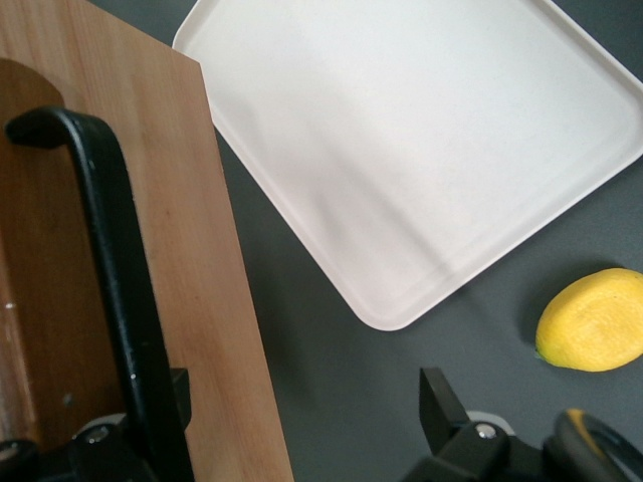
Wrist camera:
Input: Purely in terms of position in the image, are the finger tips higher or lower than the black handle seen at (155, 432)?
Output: higher
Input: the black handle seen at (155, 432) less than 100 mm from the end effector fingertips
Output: yep
